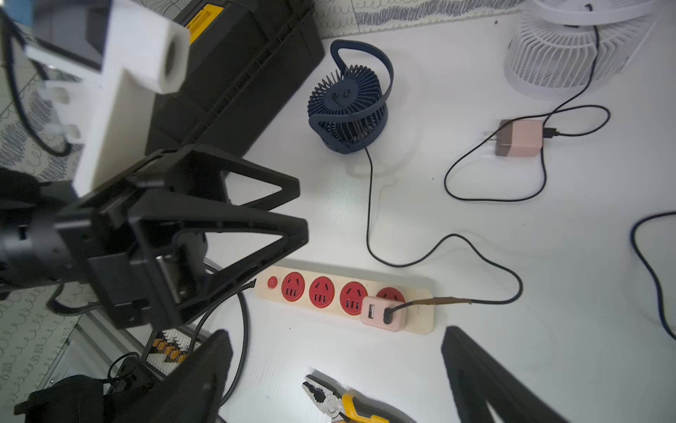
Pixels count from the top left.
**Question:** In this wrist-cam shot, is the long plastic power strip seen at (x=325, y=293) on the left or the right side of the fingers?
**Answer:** Left

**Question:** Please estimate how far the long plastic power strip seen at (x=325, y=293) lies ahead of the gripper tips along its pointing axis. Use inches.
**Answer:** Approximately 6.8 in

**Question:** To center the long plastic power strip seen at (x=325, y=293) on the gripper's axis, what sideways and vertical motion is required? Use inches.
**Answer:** Left 0.6 in; down 5.9 in

